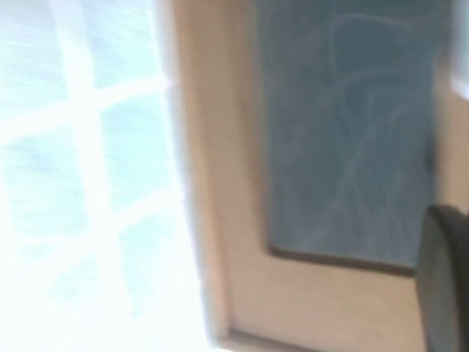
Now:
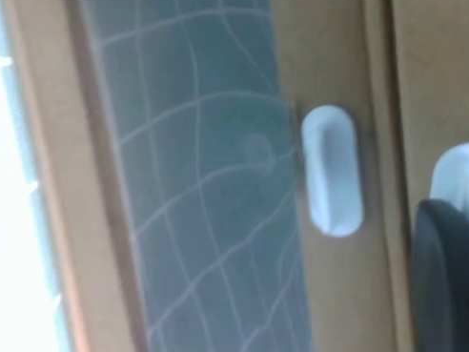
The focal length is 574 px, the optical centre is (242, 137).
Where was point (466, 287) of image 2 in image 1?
on the gripper
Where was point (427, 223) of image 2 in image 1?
on the gripper
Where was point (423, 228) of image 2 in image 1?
on the gripper
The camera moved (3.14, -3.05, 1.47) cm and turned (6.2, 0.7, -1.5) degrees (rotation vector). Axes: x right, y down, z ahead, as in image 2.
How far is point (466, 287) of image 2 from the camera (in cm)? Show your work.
In image 1: it moves with the camera, so can't triangulate
Depth by eye ≈ 7.8 cm
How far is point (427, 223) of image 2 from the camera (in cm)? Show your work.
In image 1: it moves with the camera, so can't triangulate
Depth by eye ≈ 10.7 cm
